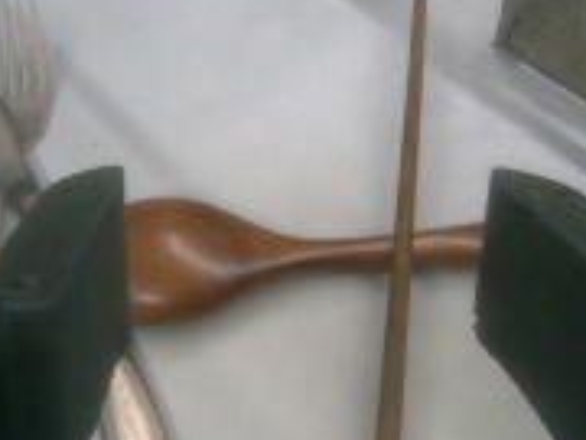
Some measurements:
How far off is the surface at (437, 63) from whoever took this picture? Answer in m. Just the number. 0.264
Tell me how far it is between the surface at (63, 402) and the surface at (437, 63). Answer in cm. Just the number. 22.1
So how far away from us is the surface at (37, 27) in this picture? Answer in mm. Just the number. 290
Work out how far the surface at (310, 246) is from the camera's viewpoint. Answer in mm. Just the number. 217
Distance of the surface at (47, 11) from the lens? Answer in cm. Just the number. 29.5
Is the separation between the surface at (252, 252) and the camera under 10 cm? nope
